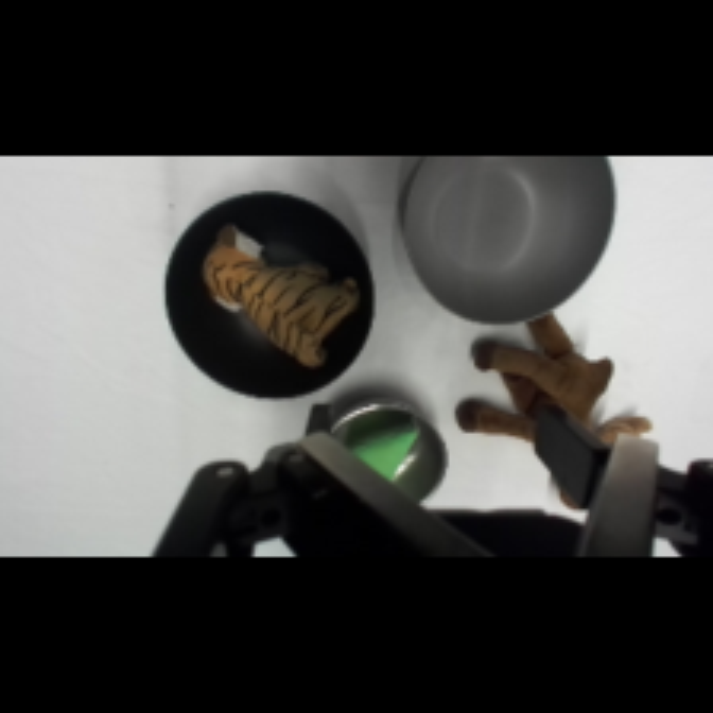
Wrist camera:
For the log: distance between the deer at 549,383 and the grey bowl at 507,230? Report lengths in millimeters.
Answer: 153
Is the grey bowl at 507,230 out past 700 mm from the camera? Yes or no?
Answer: no
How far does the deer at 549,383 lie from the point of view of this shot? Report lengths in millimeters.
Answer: 367
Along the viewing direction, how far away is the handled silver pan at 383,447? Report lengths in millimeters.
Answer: 359
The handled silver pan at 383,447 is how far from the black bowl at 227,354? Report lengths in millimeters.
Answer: 172
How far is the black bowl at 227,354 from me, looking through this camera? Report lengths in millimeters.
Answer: 367
